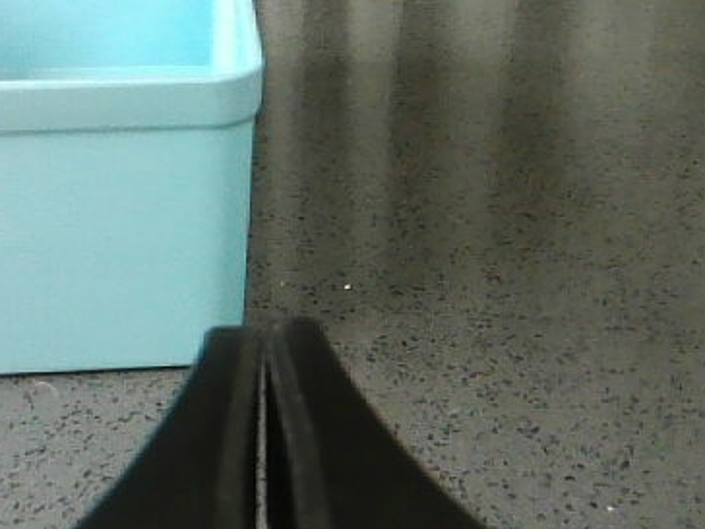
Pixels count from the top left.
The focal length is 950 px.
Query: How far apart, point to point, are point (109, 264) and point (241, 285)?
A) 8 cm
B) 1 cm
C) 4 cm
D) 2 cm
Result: C)
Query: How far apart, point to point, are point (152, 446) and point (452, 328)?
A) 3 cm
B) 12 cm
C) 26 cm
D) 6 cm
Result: C)
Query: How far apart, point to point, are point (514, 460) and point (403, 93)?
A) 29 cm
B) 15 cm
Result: A)
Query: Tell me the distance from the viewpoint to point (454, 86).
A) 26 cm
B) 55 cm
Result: B)
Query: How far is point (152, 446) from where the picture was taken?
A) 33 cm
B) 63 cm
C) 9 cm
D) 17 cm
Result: C)
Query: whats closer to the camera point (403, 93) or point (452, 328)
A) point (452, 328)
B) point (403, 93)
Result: A)
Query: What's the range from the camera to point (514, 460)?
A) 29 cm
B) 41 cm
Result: A)
